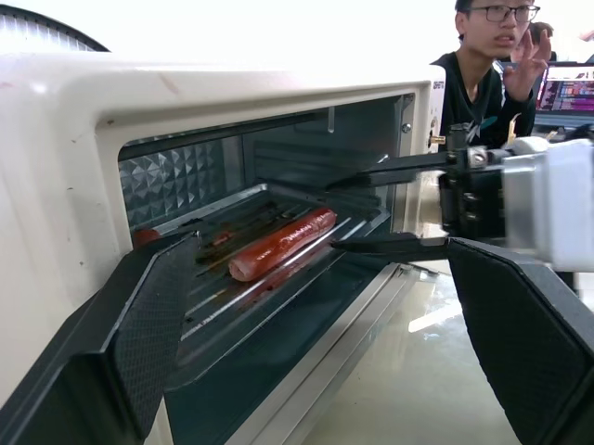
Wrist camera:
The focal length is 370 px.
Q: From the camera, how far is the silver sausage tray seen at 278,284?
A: The camera sees the silver sausage tray seen at 278,284 at a depth of 0.270 m.
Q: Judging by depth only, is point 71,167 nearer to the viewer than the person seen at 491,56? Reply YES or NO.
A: YES
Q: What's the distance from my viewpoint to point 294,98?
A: Point 294,98 lies at roughly 0.147 m from the camera.
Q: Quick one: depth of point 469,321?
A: From the viewpoint of this photo, point 469,321 is 0.090 m away.
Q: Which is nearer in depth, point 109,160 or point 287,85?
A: Of the two, point 109,160 and point 287,85, the one nearest the camera is point 109,160.
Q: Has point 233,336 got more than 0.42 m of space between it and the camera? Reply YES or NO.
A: NO
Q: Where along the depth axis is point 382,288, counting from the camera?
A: The distance from the camera to point 382,288 is 0.326 m.
